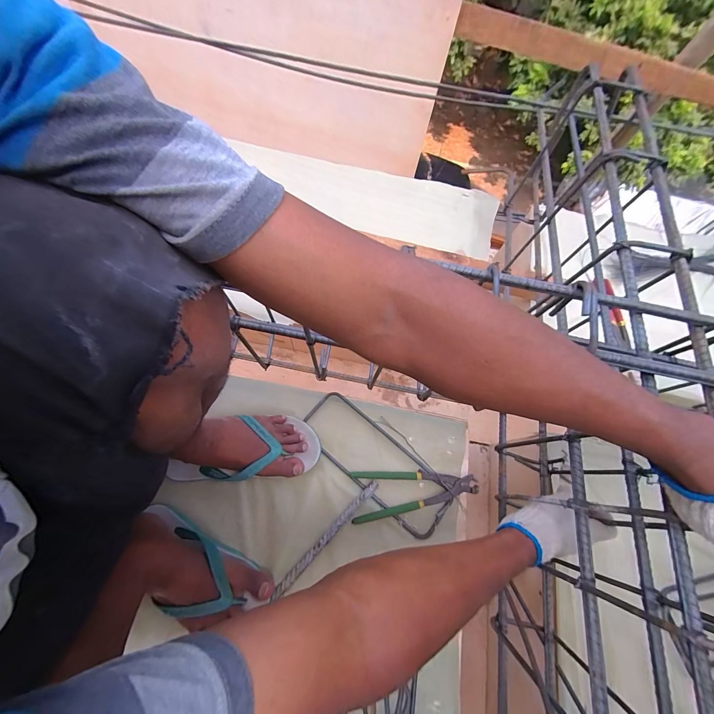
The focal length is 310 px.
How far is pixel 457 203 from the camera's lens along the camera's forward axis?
32.73 inches

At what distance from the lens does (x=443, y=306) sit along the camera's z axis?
19.2 cm

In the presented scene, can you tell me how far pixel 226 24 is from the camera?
32.22 inches

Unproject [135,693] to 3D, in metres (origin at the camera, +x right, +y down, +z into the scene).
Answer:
(-0.110, 0.167, 0.152)

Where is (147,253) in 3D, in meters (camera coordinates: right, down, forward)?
(-0.096, -0.048, 0.141)

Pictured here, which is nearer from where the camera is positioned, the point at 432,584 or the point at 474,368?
the point at 474,368

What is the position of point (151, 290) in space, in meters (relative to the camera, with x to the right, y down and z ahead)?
(-0.090, -0.029, 0.133)

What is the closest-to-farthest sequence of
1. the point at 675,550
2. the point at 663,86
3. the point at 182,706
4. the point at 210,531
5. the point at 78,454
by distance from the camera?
1. the point at 182,706
2. the point at 78,454
3. the point at 675,550
4. the point at 210,531
5. the point at 663,86

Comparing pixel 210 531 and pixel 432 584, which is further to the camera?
pixel 210 531

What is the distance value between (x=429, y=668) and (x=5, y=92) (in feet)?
2.354

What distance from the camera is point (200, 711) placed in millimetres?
155

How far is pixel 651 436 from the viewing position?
0.204 m

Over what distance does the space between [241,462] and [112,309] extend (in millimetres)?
424

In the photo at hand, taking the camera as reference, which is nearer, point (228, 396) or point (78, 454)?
point (78, 454)

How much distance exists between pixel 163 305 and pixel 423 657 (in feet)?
1.081

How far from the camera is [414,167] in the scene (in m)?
1.099

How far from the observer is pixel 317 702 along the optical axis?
0.659 feet

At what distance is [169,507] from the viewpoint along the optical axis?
20.30 inches

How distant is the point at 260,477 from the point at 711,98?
4.631 ft

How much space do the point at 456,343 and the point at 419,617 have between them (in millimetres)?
242

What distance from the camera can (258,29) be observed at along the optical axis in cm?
82.1

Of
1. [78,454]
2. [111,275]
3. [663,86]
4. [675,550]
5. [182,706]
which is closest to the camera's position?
[111,275]

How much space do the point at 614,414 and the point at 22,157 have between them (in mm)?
337
